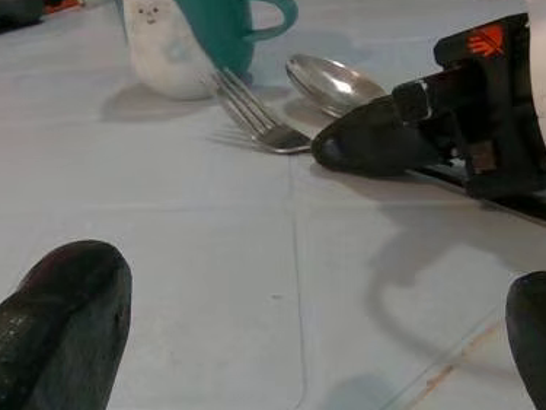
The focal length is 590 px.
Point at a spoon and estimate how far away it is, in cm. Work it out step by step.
Pixel: (338, 89)
Endpoints: (322, 108), (343, 66)
Span in the image = √((343 − 322)² + (108 − 66)²) = 47 px
Actual span ≈ 2.6 cm
Depth = focal length × actual span ÷ span in the image = 590 × 2.6 ÷ 47 = 32.6 cm
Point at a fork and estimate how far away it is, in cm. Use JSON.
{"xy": [280, 137], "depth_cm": 30.2}
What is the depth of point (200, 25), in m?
0.333
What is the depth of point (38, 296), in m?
0.075
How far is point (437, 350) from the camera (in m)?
0.176
